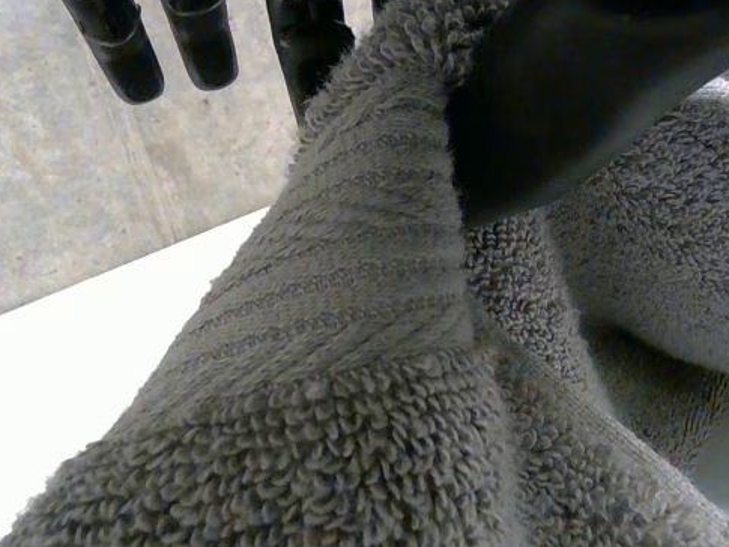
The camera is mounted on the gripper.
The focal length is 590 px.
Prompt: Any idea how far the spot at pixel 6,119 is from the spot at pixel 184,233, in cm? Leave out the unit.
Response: 22.4

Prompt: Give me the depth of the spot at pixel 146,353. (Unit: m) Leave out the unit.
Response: 0.457

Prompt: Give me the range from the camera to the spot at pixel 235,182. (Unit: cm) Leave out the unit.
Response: 77.5

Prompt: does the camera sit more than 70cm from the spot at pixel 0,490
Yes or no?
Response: No

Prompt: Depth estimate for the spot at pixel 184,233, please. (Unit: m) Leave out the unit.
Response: 0.747

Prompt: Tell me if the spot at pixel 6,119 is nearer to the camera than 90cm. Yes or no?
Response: Yes

